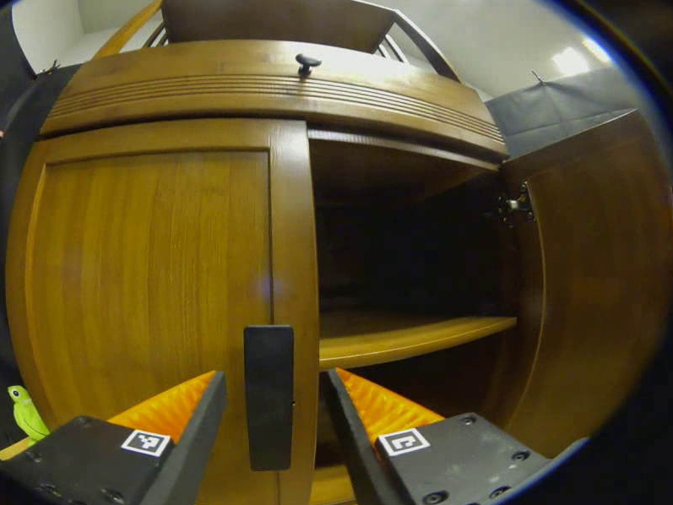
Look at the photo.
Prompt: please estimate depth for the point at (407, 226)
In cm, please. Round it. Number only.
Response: 54

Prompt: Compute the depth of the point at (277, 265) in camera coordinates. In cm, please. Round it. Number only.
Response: 19

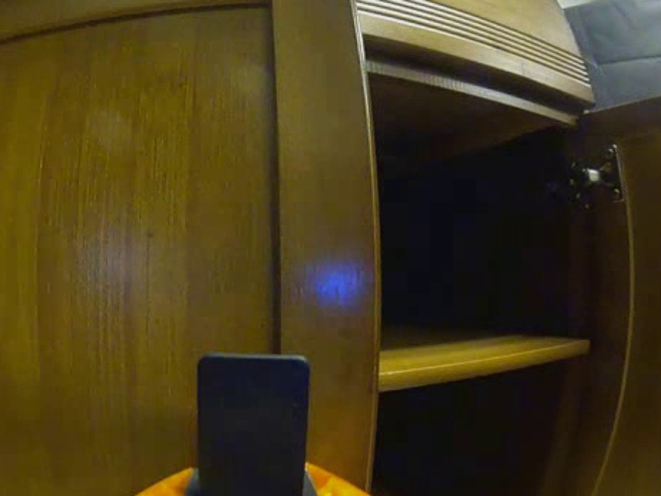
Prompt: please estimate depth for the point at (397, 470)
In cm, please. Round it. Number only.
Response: 63

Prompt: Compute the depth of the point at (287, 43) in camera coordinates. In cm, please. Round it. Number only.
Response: 17

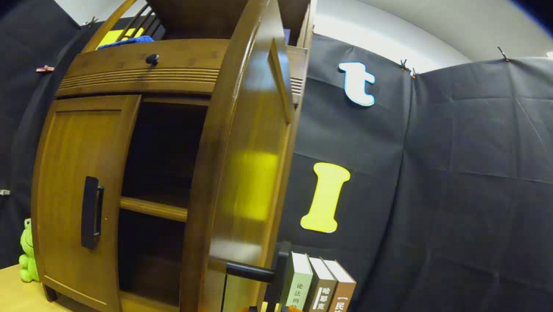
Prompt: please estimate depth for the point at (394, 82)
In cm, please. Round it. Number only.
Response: 105

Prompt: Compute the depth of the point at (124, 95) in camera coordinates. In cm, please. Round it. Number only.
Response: 38

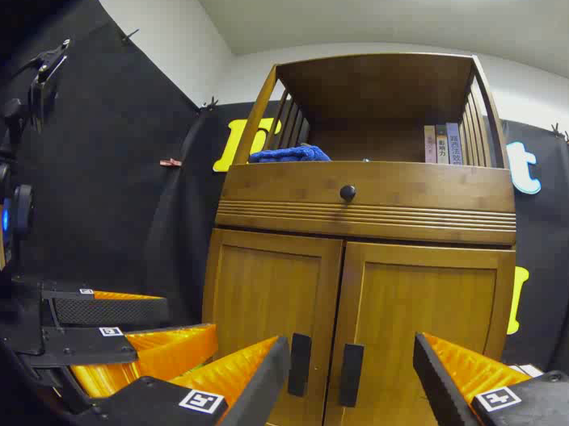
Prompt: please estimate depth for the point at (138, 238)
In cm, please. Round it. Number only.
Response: 101

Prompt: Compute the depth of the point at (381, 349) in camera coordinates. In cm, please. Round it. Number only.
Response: 33

